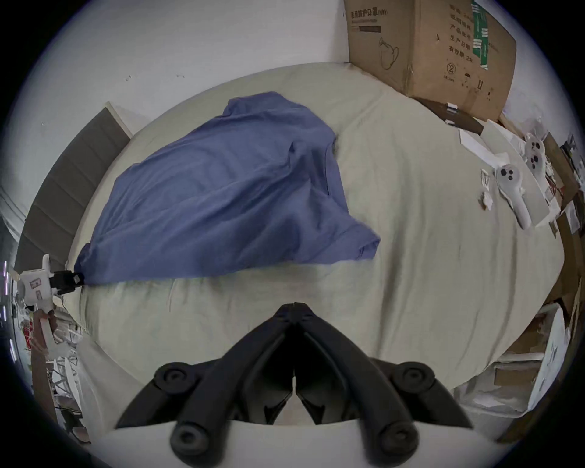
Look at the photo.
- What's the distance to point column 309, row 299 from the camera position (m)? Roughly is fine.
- ~0.15 meters
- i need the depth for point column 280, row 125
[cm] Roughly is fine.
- ~28 centimeters
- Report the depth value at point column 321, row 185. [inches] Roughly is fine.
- ~8 inches
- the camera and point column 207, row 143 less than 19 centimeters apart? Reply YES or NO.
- NO
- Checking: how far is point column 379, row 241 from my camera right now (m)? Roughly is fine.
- ~0.16 meters
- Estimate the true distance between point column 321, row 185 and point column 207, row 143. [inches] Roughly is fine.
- ~11 inches
